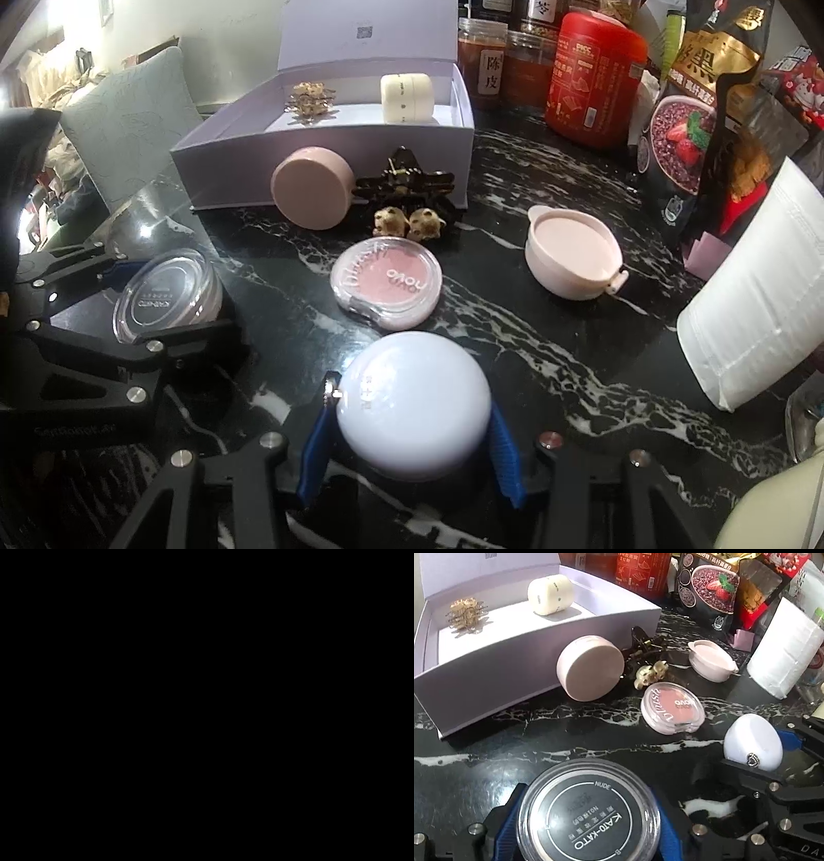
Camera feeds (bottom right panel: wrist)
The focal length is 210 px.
From where the picture was taken, the cream jar near <549, 594> is about 22.1 cm away.
The camera sees the gold hair clip near <468, 613> at a depth of 21.2 cm.
The camera depth at the pink round case near <590, 672> is 14.7 cm.
The pink round case near <590, 672> measures 4.7 cm across.
